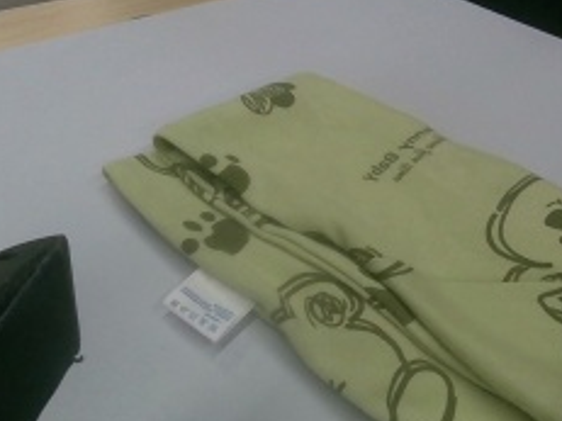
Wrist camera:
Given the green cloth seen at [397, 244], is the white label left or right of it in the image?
Left.
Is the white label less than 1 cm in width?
No.
